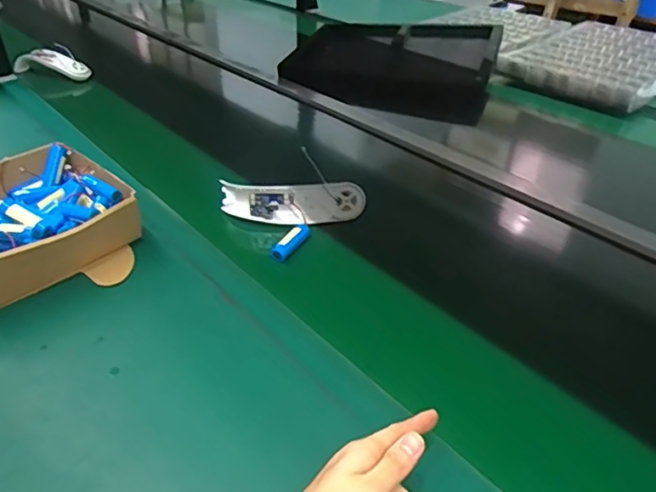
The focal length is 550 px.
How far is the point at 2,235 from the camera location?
658 mm

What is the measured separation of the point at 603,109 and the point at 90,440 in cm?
105.4

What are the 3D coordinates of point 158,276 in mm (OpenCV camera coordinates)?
(-202, 36, 643)

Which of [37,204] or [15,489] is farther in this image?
[37,204]

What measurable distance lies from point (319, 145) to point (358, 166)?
300 mm

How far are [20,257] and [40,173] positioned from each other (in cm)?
26.4

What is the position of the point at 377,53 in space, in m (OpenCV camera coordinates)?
(0.118, -0.463, 1.331)

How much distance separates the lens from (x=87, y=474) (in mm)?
444

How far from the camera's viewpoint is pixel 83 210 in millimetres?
689

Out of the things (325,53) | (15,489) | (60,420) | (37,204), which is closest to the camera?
(15,489)

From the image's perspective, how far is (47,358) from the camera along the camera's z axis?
55.1cm

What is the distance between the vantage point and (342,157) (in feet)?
8.50

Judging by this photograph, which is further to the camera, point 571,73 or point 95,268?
point 571,73

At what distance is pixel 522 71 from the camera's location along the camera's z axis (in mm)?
1176

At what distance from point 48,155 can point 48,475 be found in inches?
20.44

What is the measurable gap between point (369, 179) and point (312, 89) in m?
1.50

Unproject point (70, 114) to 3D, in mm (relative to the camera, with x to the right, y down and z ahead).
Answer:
(-753, -387, 1567)

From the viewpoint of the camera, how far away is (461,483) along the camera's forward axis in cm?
44.3

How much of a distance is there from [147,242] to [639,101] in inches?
35.31

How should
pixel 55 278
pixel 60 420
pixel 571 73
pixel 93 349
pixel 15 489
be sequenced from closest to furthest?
pixel 15 489
pixel 60 420
pixel 93 349
pixel 55 278
pixel 571 73

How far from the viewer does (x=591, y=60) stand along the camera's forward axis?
3.838 feet

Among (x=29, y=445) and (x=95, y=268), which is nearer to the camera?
(x=29, y=445)

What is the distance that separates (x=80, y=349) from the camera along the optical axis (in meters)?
0.56
